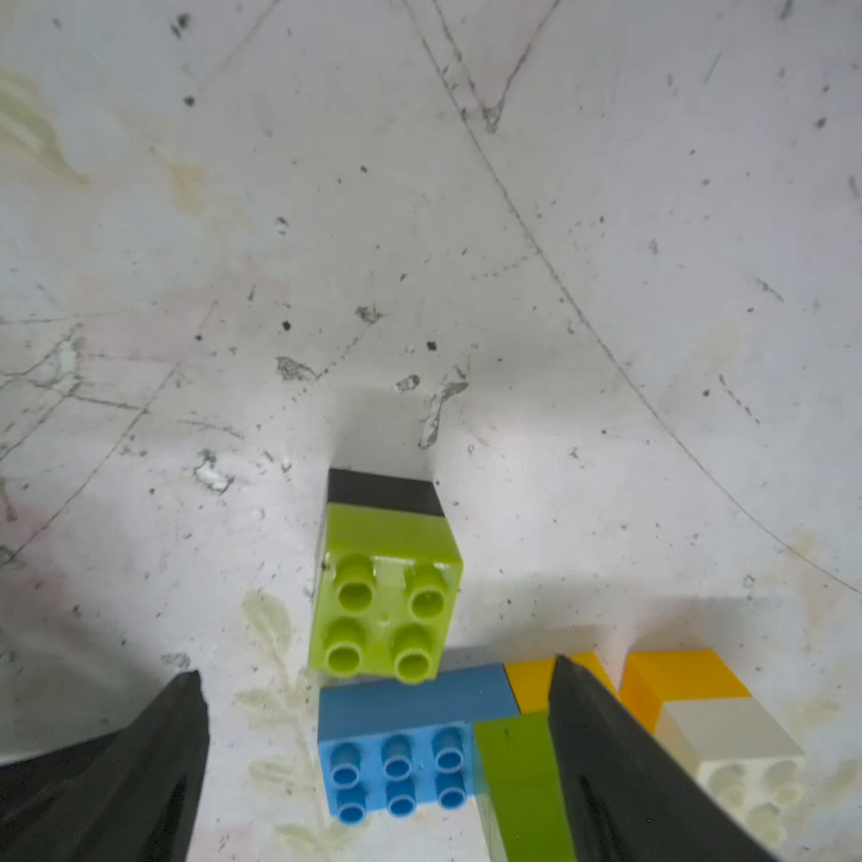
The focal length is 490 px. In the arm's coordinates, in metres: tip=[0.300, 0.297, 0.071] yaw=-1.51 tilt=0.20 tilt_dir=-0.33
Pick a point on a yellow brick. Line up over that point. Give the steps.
Yellow brick: at (691, 674)
Spot straight below the gripper: (372, 636)
Gap right in the image ≈ 0.110 m
Gap up in the image ≈ -0.045 m
Image right, in the arm's axes = (cos(yaw), sin(yaw)) = (cos(-1.51), sin(-1.51)) = (0.061, -0.998)
Image up, in the arm's axes = (-sin(yaw), cos(yaw)) = (0.998, 0.061)
Move = gap right × image right + gap up × image up = 0.110 × (0.061, -0.998) + (-0.045) × (0.998, 0.061) = (-0.038, -0.113) m
Target = tip + move = (0.300, 0.297) + (-0.038, -0.113) = (0.262, 0.184) m
Length of the move = √((-0.038)² + (-0.113)²) = 0.119 m
Already lined up (within 0.02 m)? 0.119 ≥ 0.02, so no
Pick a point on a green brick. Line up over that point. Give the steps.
Green brick: at (389, 554)
Spot straight below the gripper: (372, 636)
Gap right in the image ≈ 0.004 m
Gap up in the image ≈ 0.020 m
Image right, in the arm's axes = (cos(yaw), sin(yaw)) = (cos(-1.51), sin(-1.51)) = (0.061, -0.998)
Image up, in the arm's axes = (-sin(yaw), cos(yaw)) = (0.998, 0.061)
Move = gap right × image right + gap up × image up = 0.004 × (0.061, -0.998) + 0.020 × (0.998, 0.061) = (0.020, -0.003) m
Target = tip + move = (0.300, 0.297) + (0.020, -0.003) = (0.320, 0.294) m
Length of the move = √(0.020² + (-0.003)²) = 0.02022 m
Already lined up (within 0.02 m)? 0.02022 ≥ 0.02, so no
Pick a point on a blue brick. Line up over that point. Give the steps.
Blue brick: at (399, 756)
Spot straight below the gripper: (372, 636)
Gap right in the image ≈ 0.010 m
Gap up in the image ≈ -0.057 m
Image right, in the arm's axes = (cos(yaw), sin(yaw)) = (cos(-1.51), sin(-1.51)) = (0.061, -0.998)
Image up, in the arm's axes = (-sin(yaw), cos(yaw)) = (0.998, 0.061)
Move = gap right × image right + gap up × image up = 0.010 × (0.061, -0.998) + (-0.057) × (0.998, 0.061) = (-0.056, -0.013) m
Target = tip + move = (0.300, 0.297) + (-0.056, -0.013) = (0.244, 0.284) m
Length of the move = √((-0.056)² + (-0.013)²) = 0.057 m
Already lined up (within 0.02 m)? 0.057 ≥ 0.02, so no
